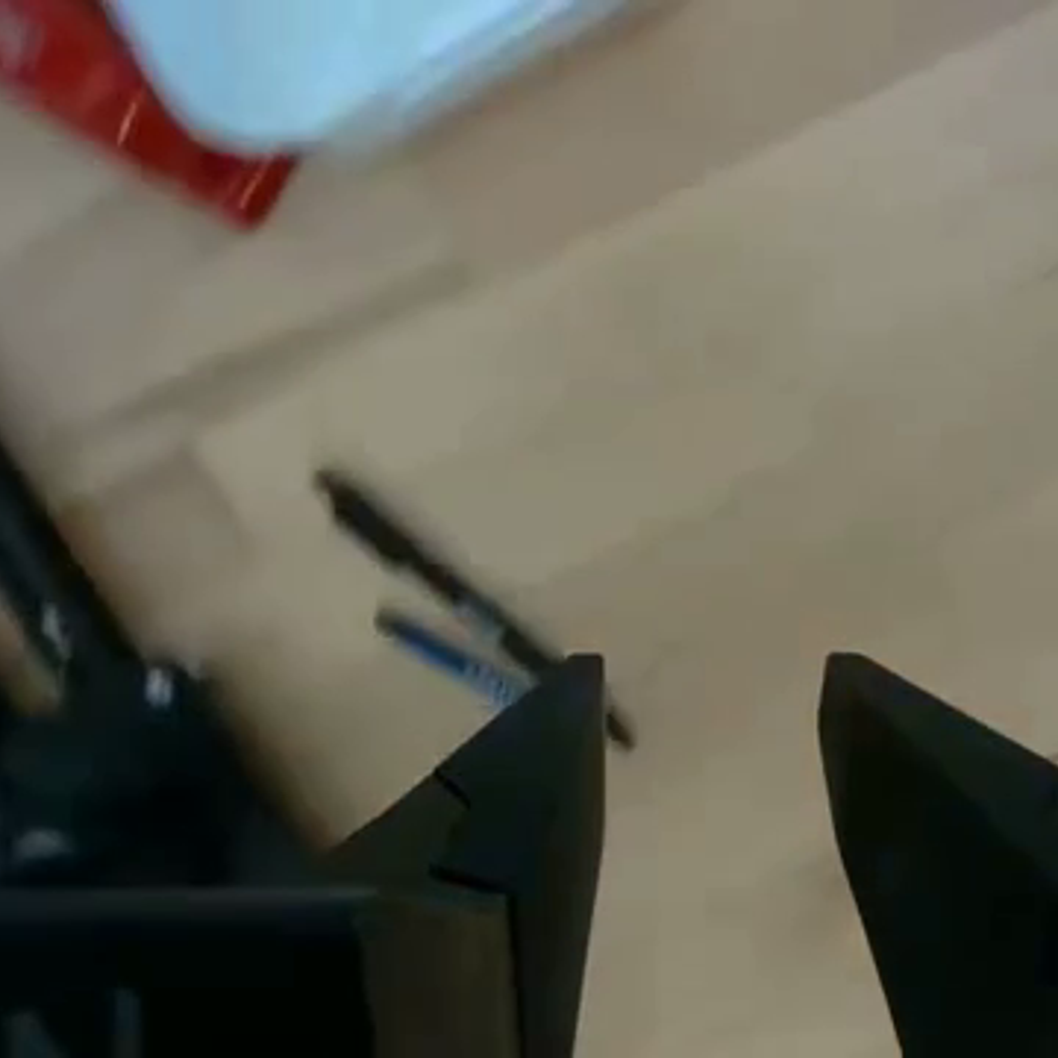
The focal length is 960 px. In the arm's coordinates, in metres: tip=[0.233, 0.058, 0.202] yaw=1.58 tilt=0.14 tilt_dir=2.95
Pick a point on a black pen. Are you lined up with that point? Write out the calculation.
Black pen: at (360, 515)
Going straight down, the gripper lands at: (635, 458)
Offset right in the image ~ -0.094 m
Offset up in the image ~ -0.019 m
Image right, in the arm's axes = (cos(yaw), sin(yaw)) = (cos(1.58), sin(1.58)) = (-0.009, 1.000)
Image up, in the arm's axes = (-sin(yaw), cos(yaw)) = (-1.000, -0.009)
Move = offset right * image right + offset up * image up = -0.094 * (-0.009, 1.000) + (-0.019) * (-1.000, -0.009) = (0.020, -0.094) m
Goal = tip + move = (0.233, 0.058) + (0.020, -0.094) = (0.253, -0.036) m
Length of the move = sqrt(0.020**2 + (-0.094)**2) = 0.096 m
Lined up (within 0.02 m)? 0.096 >= 0.02, so no
